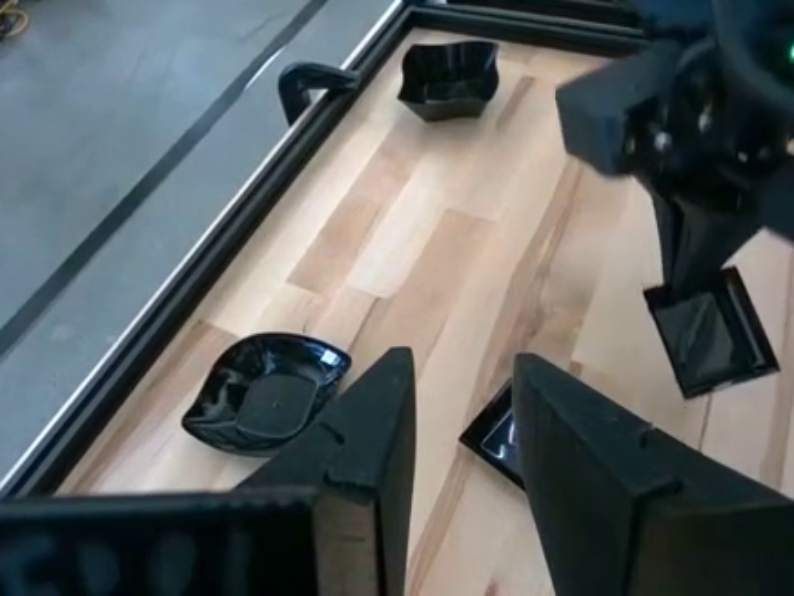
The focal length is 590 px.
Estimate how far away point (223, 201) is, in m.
1.730
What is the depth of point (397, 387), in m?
0.088
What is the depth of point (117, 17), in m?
2.468
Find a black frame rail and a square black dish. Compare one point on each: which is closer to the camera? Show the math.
Black frame rail: pixel (532, 15), depth ~ 60.4 cm
Square black dish: pixel (711, 330), depth ~ 30.9 cm
Depths: 30.9 < 60.4
Answer: square black dish
